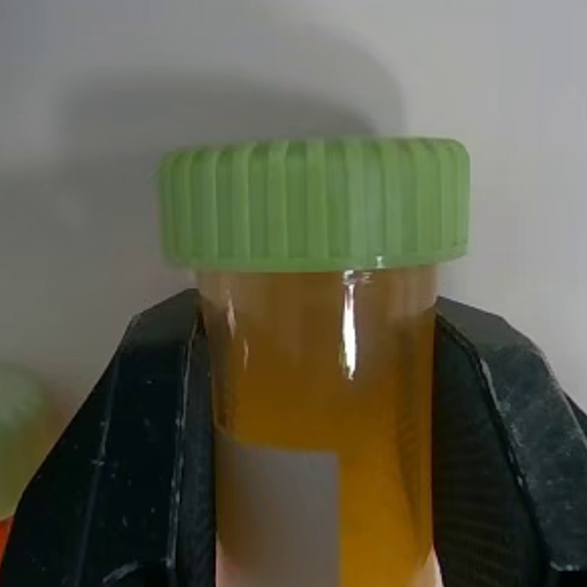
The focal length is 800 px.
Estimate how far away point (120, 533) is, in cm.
6.1
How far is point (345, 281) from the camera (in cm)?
7.9
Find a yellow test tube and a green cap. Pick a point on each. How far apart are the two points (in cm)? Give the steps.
Yellow test tube: pixel (313, 243), depth ≈ 7.7 cm
Green cap: pixel (345, 202), depth ≈ 7.6 cm
Difference across the image ≈ 0.5 cm
Depth difference = 7.7 - 7.6 = 0.1 cm
Total distance = sqrt(difference across the image^2 + depth difference^2) = sqrt(0.5^2 + 0.1^2) = 0.5 cm
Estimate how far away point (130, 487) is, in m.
0.064
